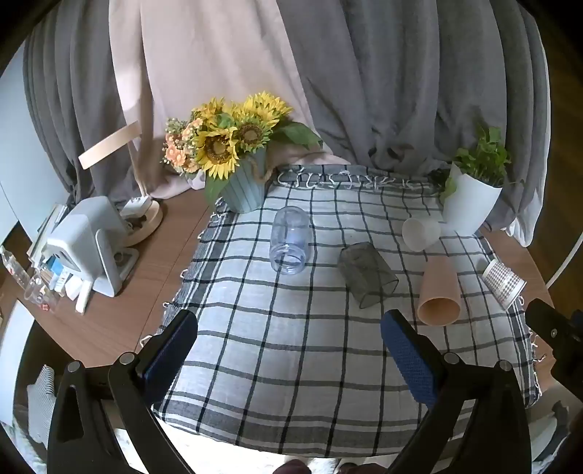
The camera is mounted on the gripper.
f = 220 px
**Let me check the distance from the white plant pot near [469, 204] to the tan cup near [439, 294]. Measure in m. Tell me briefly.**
Around 0.270 m, point to point.

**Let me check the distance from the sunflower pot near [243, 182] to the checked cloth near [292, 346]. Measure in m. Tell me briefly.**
Around 0.345 m, point to point.

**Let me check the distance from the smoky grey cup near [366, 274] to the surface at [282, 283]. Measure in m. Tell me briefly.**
Around 0.144 m, point to point.

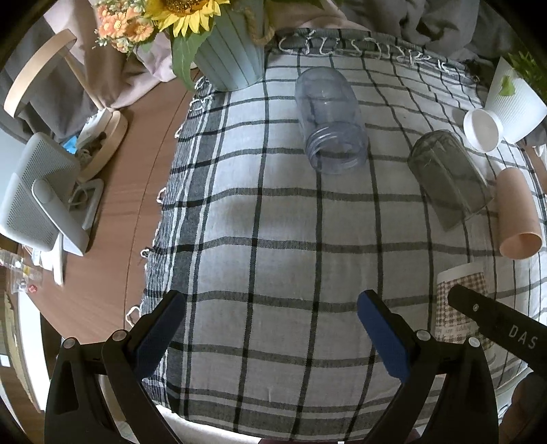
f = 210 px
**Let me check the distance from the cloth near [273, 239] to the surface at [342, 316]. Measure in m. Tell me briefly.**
Around 0.096 m, point to point.

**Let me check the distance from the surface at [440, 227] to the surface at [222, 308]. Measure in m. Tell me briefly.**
Around 0.242 m, point to point.

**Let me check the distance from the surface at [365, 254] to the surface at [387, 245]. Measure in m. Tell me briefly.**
Around 0.024 m, point to point.

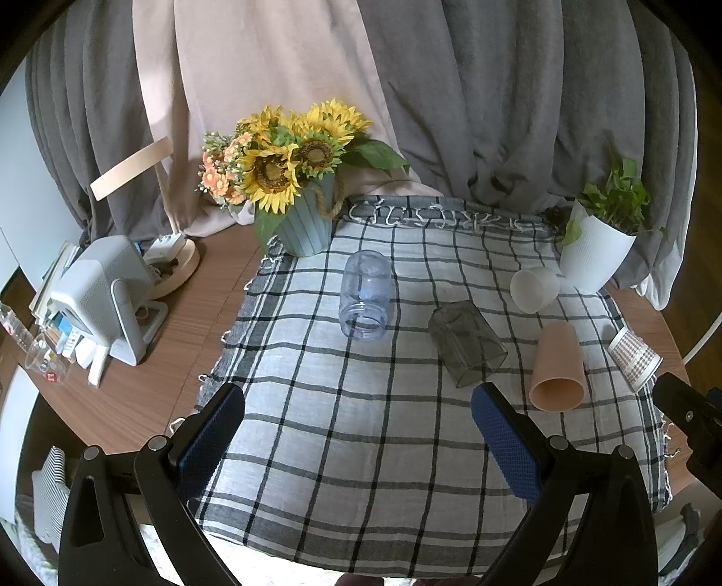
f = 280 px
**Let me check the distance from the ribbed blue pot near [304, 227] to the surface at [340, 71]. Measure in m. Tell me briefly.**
Around 0.296 m, point to point.

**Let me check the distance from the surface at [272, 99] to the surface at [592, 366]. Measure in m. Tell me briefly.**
Around 0.711 m, point to point.

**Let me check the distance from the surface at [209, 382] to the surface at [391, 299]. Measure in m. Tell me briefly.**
Around 0.296 m, point to point.

